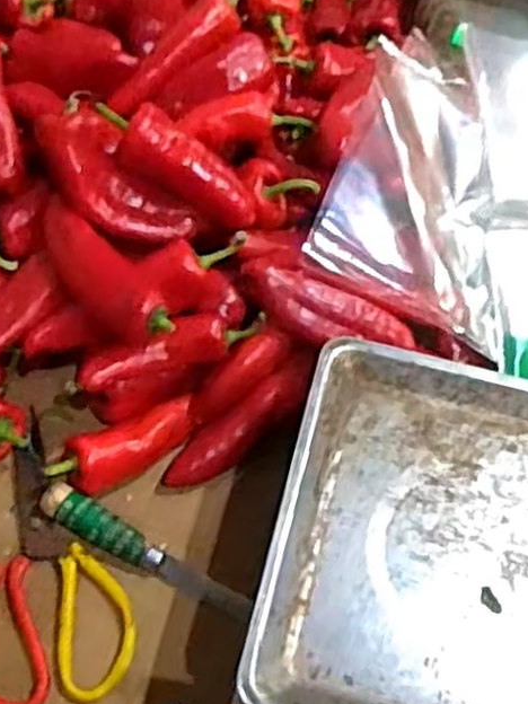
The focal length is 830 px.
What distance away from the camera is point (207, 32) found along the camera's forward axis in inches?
26.39

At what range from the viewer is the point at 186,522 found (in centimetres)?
61.9

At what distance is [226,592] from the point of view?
0.59 metres

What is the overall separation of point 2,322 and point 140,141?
6.42 inches

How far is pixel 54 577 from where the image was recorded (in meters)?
0.59

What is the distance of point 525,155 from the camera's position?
0.68 meters

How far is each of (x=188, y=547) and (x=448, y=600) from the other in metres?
0.20

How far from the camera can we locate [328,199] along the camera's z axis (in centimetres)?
62.9

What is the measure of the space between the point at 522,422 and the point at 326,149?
25.1cm

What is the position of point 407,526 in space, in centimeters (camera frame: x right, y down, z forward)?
(8.9, 10.9, 51.0)

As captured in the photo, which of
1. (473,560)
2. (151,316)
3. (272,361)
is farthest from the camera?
(272,361)

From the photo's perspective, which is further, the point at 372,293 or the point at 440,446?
the point at 372,293

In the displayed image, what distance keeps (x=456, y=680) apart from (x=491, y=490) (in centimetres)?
12.1

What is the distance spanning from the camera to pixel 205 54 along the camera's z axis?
0.67m

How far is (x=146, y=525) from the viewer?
616mm

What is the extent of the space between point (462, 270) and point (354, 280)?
0.09 meters

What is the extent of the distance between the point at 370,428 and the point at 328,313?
0.344 feet

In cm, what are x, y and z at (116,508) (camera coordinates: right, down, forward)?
(-11.2, 11.9, 62.0)

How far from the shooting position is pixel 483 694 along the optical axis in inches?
18.10

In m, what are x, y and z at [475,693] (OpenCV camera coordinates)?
(0.120, 0.193, 0.460)

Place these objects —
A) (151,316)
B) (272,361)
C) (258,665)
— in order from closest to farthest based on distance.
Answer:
(258,665) → (151,316) → (272,361)

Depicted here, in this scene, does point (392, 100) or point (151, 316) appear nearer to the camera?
point (151, 316)

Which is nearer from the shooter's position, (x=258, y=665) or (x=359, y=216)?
(x=258, y=665)
